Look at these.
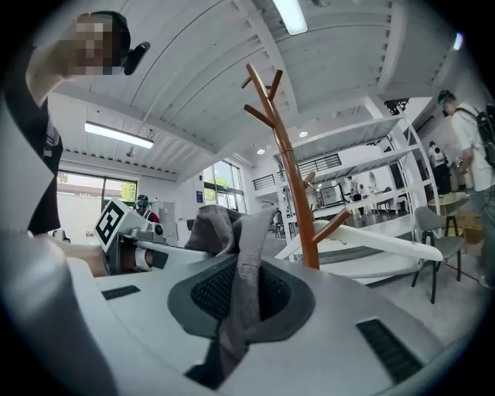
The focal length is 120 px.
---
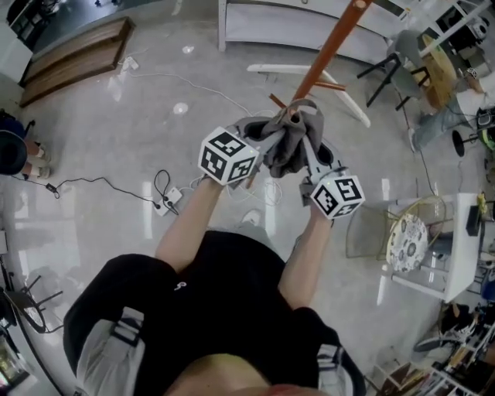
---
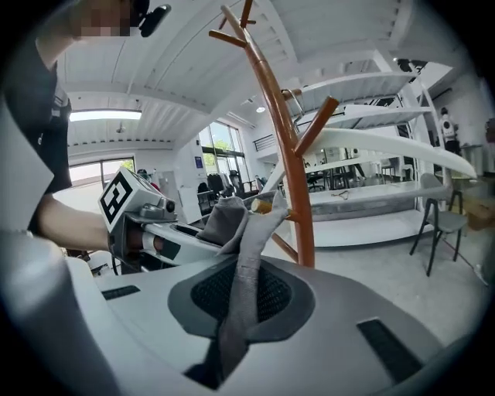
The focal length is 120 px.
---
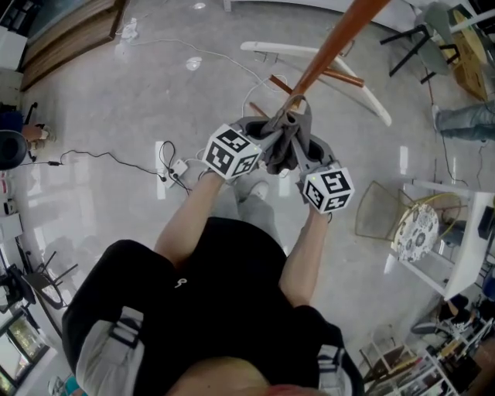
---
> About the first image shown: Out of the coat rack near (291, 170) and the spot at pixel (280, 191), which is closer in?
The coat rack near (291, 170).
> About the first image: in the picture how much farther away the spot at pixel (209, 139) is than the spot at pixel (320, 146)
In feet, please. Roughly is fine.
4 ft.
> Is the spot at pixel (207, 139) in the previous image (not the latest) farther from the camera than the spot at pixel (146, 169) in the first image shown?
Yep.
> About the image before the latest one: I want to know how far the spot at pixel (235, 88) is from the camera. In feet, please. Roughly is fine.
6 ft.
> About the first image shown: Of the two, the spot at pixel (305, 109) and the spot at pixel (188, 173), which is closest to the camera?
The spot at pixel (305, 109).
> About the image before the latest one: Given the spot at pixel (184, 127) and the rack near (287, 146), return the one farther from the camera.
The spot at pixel (184, 127).
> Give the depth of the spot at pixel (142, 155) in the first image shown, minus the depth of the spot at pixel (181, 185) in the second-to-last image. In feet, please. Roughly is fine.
-4 ft.
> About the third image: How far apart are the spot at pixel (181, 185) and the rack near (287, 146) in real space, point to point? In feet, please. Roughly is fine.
13 ft.
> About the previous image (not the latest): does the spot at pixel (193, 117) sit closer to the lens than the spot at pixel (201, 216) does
Yep.
